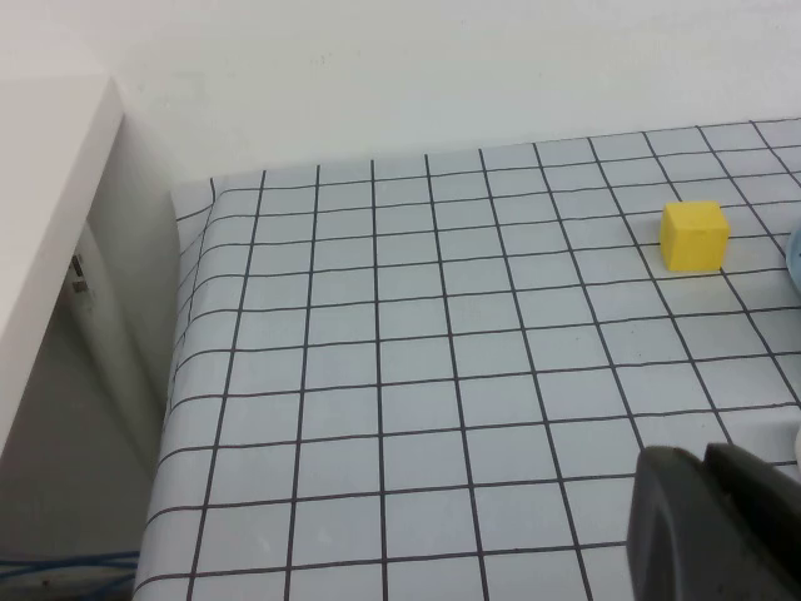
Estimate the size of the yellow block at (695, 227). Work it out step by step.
Actual span ≈ 5.0 cm
Opposite edges: (695, 202), (695, 271)
Apparent span = 271 - 202 = 69 px
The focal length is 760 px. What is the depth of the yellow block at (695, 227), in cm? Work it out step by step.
Depth = focal length × actual span / apparent span = 760 × 5.0 / 69 = 55.1 cm
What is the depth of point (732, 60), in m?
0.679
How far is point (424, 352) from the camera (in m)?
0.508
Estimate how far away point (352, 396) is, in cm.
48.1
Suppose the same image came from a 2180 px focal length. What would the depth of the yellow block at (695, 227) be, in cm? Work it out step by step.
Depth = focal length × actual span / apparent span = 2180 × 5.0 / 69 = 158.0 cm
